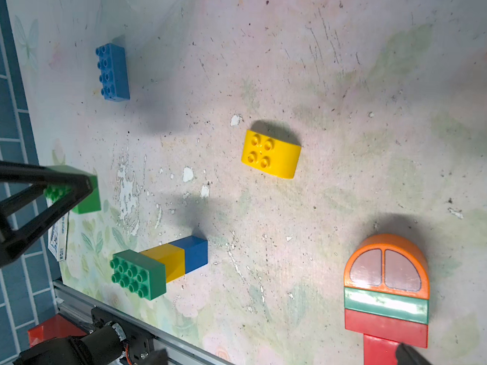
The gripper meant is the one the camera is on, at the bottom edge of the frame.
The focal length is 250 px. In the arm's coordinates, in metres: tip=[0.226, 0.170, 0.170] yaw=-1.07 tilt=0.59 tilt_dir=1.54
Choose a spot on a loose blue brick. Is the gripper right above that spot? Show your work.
Loose blue brick: pixel (112, 71)
Going straight down, the gripper lands at: (355, 259)
Error right in the image ≈ -0.342 m
Error up in the image ≈ 0.190 m
Image right, in the arm's axes = (cos(yaw), sin(yaw)) = (cos(-1.07), sin(-1.07)) = (0.480, -0.877)
Image up, in the arm's axes = (-sin(yaw), cos(yaw)) = (0.877, 0.480)
Move = error right × image right + error up × image up = -0.342 × (0.480, -0.877) + 0.190 × (0.877, 0.480) = (0.002, 0.391) m
Target = tip + move = (0.226, 0.170) + (0.002, 0.391) = (0.228, 0.561) m
Distance to move = √(0.002² + 0.391²) = 0.391 m
Lined up (within 0.02 m)? 0.391 ≥ 0.02, so no
